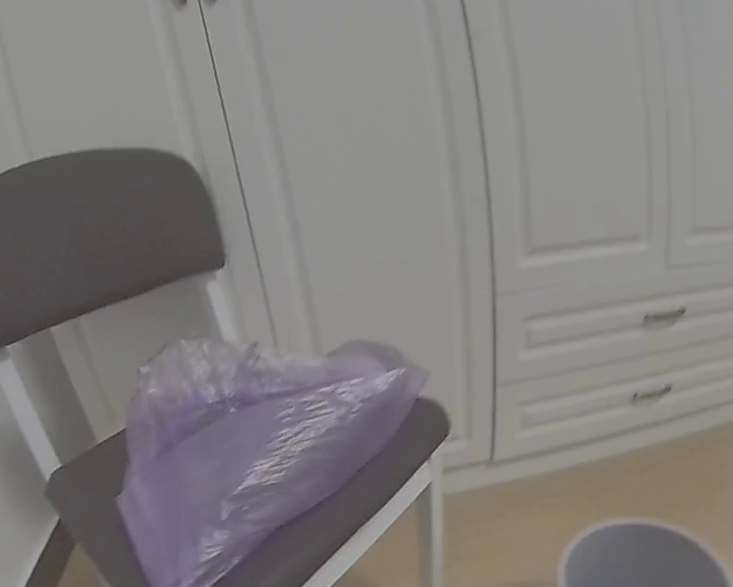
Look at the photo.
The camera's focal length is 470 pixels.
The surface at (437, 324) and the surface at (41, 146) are 73.8 centimeters apart.
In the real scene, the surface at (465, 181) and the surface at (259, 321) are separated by 41.7 centimeters, point to point.
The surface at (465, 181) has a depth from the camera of 79.6 centimeters.
